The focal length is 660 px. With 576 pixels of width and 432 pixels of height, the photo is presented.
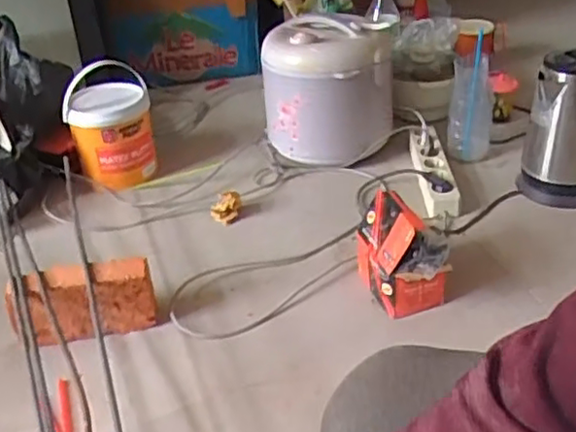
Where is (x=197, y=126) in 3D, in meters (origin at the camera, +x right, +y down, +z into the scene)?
(-0.203, -0.202, 1.502)

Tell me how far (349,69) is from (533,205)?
40.9cm

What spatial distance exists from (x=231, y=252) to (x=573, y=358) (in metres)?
0.87

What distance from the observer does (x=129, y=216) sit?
3.955 feet

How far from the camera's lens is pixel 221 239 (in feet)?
3.76

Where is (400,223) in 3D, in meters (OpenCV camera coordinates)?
(0.158, 0.011, 0.923)

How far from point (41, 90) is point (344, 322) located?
2.255 ft

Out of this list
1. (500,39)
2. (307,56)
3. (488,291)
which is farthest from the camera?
(500,39)

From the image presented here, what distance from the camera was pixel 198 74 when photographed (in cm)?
159.8

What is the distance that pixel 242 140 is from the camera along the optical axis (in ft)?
4.74

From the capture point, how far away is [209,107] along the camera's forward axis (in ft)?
5.10

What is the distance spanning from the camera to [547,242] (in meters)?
1.09

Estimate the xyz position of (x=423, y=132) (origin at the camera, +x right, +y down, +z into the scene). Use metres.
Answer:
(0.269, -0.165, 1.289)

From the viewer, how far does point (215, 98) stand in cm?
156.8

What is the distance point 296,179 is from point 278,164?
1.91 inches

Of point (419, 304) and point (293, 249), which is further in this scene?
point (293, 249)

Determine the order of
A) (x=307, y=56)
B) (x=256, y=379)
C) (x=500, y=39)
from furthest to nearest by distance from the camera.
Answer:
(x=500, y=39) → (x=307, y=56) → (x=256, y=379)

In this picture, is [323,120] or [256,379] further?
[323,120]

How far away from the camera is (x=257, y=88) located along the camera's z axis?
153.8cm

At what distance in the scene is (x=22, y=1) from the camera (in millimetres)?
1432

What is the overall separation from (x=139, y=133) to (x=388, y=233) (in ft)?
1.71

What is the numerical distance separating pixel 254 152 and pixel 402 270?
490mm

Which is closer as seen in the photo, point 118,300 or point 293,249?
point 118,300
